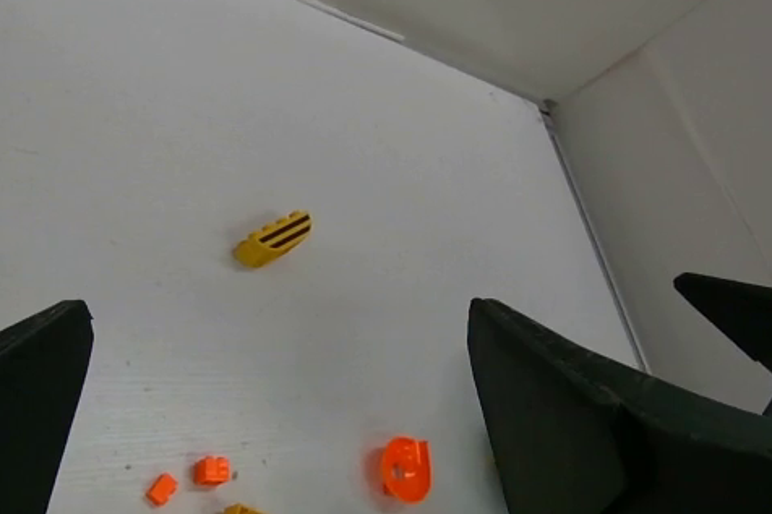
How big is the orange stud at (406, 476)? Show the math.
Real size ~ 4.4 cm
Edge pixels: (406, 438), (406, 501)
Size in the image = 501 - 438 = 63 px
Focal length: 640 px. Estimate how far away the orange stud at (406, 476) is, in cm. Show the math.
Depth = focal length * real size / size in the image = 640 * 4.4 / 63 = 44.7 cm
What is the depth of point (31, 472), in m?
0.118
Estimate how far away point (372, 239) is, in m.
0.584
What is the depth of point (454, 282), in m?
0.626
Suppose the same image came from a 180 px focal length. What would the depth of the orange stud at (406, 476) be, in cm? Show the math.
Depth = focal length * real size / size in the image = 180 * 4.4 / 63 = 12.6 cm
